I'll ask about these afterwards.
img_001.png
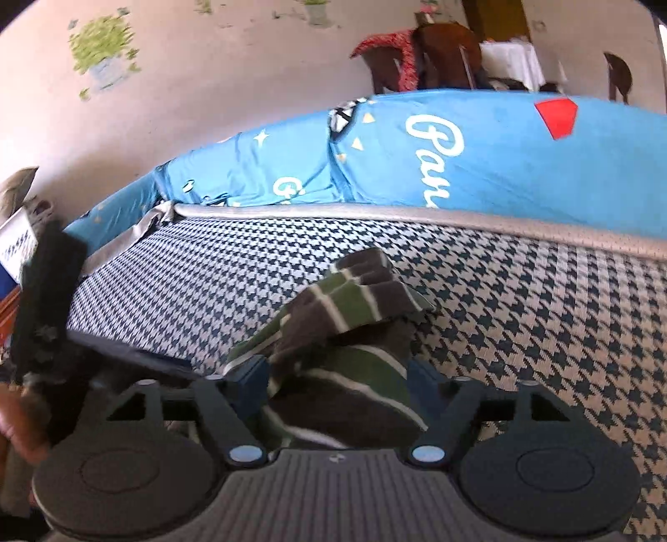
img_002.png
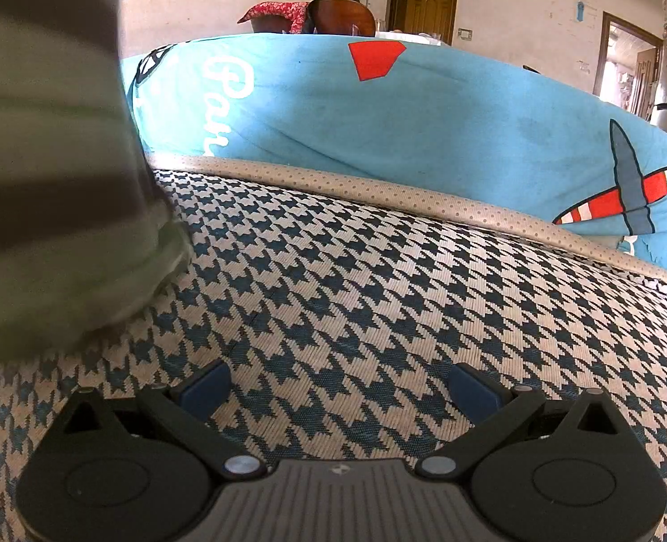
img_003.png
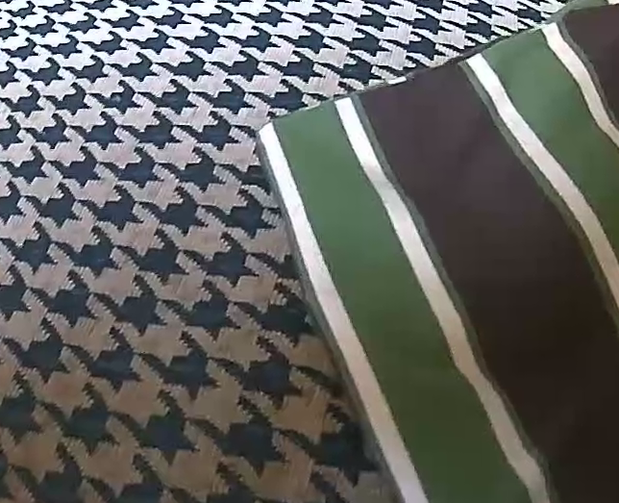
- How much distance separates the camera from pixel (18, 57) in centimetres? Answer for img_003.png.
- Approximately 34.5 cm
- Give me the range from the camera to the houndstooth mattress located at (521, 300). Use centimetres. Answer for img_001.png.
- Approximately 24.8 cm
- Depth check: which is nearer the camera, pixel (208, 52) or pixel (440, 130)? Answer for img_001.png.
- Pixel (440, 130)
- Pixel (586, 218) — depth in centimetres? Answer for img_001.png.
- Approximately 27.9 cm
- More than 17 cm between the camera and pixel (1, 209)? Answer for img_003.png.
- Yes
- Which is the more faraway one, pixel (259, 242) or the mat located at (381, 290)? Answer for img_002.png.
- Pixel (259, 242)
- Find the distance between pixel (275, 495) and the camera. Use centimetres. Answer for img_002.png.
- Approximately 4.7 cm
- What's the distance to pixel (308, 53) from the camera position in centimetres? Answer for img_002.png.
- Approximately 30.8 cm
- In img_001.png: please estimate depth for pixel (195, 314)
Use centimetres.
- Approximately 39.6 cm
